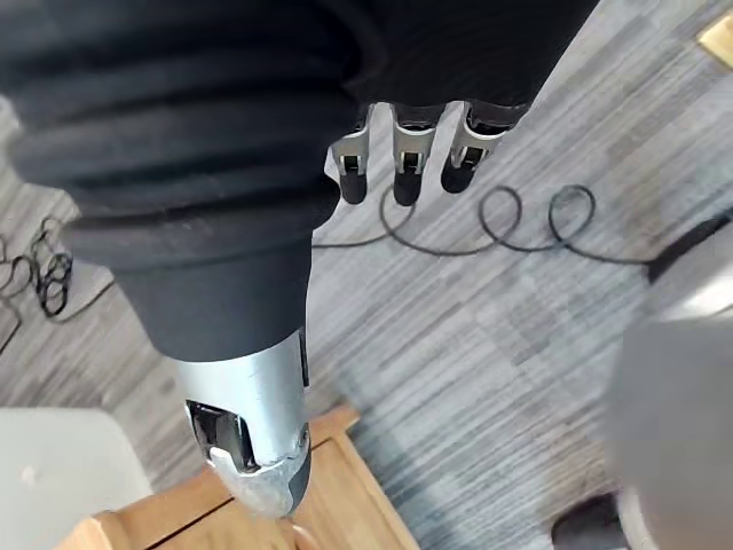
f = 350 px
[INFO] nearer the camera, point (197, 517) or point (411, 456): Point (197, 517).
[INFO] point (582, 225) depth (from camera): 55 centimetres.
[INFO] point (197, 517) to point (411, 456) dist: 39 centimetres.
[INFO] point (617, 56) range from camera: 56 centimetres.
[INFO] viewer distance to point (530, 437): 54 centimetres.
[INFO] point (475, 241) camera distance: 61 centimetres.
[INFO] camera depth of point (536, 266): 57 centimetres.
